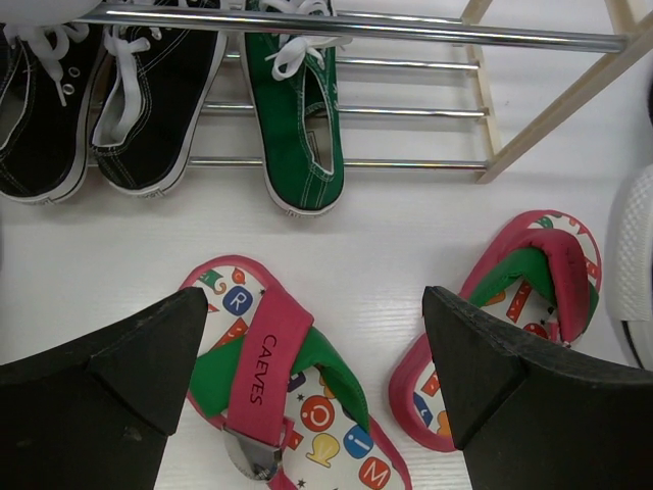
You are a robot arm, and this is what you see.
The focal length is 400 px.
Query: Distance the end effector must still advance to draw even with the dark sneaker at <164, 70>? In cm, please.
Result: 22.5
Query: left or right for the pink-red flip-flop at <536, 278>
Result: right
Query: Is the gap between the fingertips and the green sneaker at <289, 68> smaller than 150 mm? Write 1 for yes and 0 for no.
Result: 0
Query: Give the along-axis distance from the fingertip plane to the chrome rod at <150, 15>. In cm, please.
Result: 13.8
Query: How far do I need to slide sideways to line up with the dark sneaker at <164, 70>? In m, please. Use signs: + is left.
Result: 0.123
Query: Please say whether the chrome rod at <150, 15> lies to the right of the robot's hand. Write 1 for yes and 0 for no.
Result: 0
